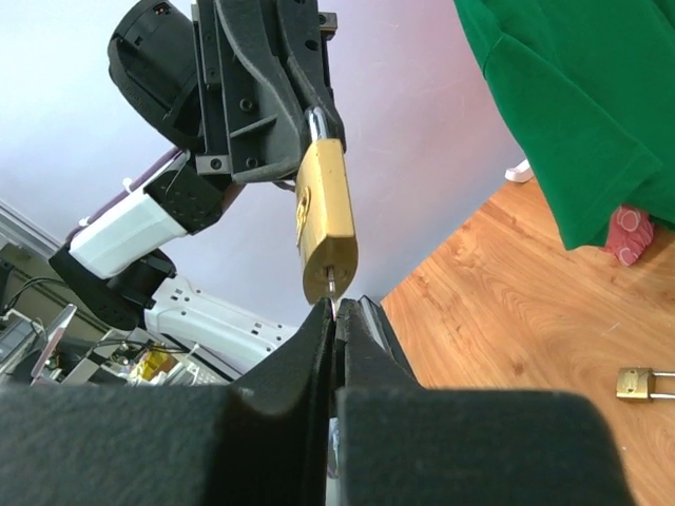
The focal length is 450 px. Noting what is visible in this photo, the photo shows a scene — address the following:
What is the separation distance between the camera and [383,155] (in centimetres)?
79.7

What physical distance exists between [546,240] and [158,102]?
504mm

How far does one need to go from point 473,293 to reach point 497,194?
8.81 inches

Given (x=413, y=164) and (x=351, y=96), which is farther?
(x=413, y=164)

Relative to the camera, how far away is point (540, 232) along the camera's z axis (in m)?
0.623

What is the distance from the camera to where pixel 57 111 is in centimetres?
71.8

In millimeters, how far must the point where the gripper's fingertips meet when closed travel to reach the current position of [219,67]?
152

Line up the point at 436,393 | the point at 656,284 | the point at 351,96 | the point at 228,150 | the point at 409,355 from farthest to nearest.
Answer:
the point at 351,96 → the point at 409,355 → the point at 656,284 → the point at 228,150 → the point at 436,393

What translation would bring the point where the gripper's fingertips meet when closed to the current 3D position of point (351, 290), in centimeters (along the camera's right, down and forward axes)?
(2.8, 5.5, 74.0)

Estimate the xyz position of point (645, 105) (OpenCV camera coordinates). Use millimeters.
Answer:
(310, -148, 436)

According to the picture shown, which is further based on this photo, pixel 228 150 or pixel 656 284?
pixel 656 284

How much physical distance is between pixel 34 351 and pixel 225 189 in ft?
1.748

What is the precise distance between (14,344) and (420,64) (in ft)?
15.306

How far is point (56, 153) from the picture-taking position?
0.741 meters

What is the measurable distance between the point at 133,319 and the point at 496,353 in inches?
16.95

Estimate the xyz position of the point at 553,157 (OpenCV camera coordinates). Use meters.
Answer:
(0.187, -0.082, 0.382)

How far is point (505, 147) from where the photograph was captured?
812 millimetres

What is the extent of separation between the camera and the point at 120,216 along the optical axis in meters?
0.440

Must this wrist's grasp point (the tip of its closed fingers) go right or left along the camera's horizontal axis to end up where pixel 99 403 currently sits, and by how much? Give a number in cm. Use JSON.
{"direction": "left", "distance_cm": 1.9}

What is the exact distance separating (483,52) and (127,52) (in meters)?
0.261

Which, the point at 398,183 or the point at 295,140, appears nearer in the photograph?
the point at 295,140

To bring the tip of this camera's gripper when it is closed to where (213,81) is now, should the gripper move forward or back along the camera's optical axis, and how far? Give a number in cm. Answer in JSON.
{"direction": "forward", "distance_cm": 8.4}

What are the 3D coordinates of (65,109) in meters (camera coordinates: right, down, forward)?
(-0.421, -0.224, 0.719)

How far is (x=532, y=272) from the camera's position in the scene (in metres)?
0.585

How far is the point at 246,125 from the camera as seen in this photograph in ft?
0.758

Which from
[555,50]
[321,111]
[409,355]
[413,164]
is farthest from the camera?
[413,164]

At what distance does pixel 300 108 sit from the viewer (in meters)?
0.181
